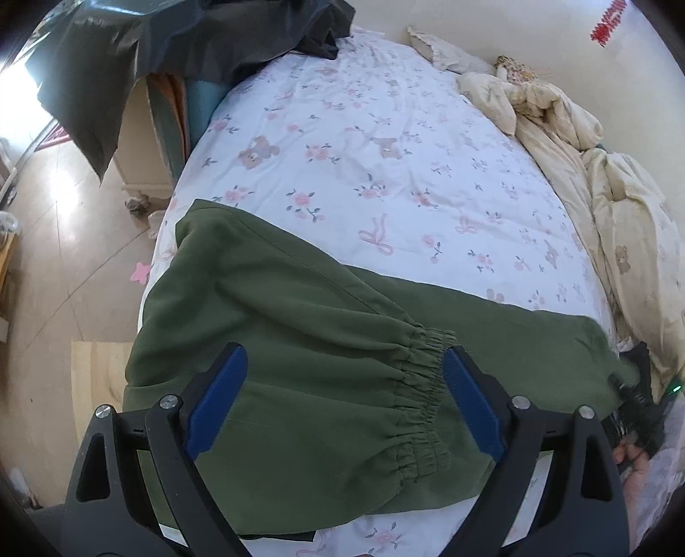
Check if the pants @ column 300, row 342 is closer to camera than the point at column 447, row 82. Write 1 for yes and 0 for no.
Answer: 1
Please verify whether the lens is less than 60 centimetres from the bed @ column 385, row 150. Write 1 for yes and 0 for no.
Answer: 1
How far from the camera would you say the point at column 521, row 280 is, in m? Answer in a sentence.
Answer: In camera coordinates, the point at column 521, row 280 has a depth of 0.379 metres.
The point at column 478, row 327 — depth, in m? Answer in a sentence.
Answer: The camera sees the point at column 478, row 327 at a depth of 0.303 metres.
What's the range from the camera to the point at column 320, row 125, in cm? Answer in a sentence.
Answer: The distance from the camera to the point at column 320, row 125 is 38.8 centimetres.
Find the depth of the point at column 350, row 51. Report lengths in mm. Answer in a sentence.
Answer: The point at column 350, row 51 has a depth from the camera of 677 millimetres.
